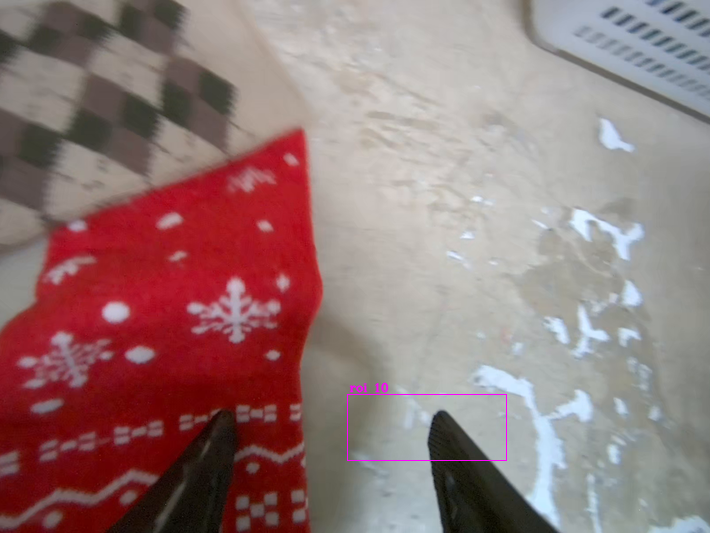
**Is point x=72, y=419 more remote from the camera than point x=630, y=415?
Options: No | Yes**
No

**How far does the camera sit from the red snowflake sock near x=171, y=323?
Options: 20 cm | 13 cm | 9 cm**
9 cm

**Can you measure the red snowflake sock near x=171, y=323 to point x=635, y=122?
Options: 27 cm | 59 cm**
27 cm

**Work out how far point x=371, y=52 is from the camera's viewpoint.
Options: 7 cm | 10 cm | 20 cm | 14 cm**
14 cm

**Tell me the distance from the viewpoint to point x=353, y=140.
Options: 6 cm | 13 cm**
13 cm

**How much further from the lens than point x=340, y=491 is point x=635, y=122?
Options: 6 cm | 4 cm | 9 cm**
9 cm

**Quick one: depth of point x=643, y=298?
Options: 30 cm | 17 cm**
17 cm

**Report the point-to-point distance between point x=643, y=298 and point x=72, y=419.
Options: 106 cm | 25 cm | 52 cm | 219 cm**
25 cm

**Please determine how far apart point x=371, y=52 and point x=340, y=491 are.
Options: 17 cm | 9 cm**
17 cm

